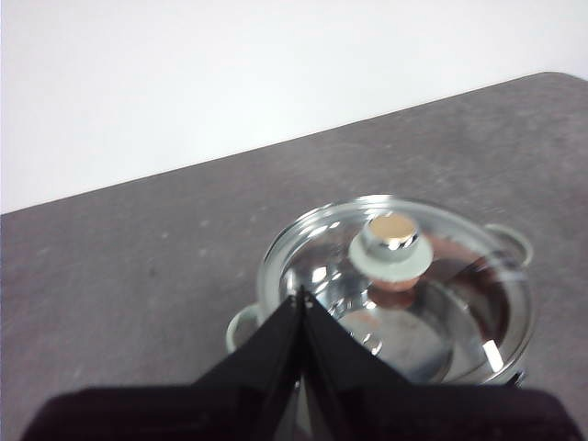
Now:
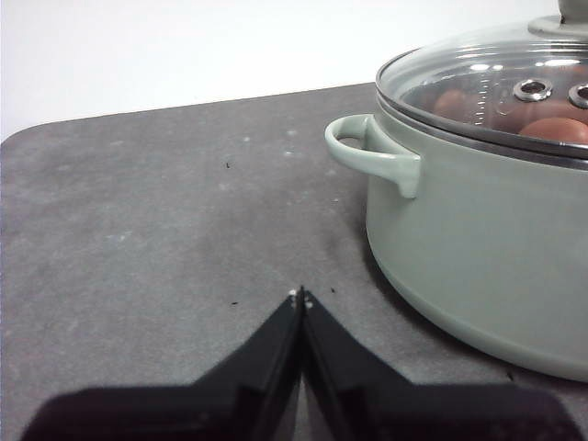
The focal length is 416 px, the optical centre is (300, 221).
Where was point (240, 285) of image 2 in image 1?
hidden
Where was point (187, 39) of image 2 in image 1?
[92, 134]
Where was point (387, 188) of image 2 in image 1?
hidden
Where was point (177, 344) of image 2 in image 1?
out of view
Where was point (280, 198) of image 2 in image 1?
[203, 311]
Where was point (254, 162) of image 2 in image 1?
[175, 266]
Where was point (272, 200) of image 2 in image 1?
[196, 314]
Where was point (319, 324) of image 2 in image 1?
on the gripper
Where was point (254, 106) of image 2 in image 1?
[165, 185]
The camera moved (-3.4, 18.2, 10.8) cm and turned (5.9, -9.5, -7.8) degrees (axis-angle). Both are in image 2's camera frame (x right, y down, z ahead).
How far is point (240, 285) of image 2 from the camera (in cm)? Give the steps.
Same point in image 1: hidden, so can't triangulate
Estimated depth: about 32.1 cm
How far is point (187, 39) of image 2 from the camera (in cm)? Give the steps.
Same point in image 1: (92, 134)
Lens distortion: small
Without the rotation = (92, 134) rotated by (-5.9, 9.5, 7.8) degrees = (185, 161)
Parallax in y = 161 - 39 = 122 px
Pixels from centre = 161 - 221 = -60 px
Depth = (focal length * move down - pixels from centre * move ahead) / parallax = (416 * 18.2 - (-60) * 10.8) / 122 = (7571.2 - (-648)) / 122 = 8219.2 / 122 = 67.4 cm
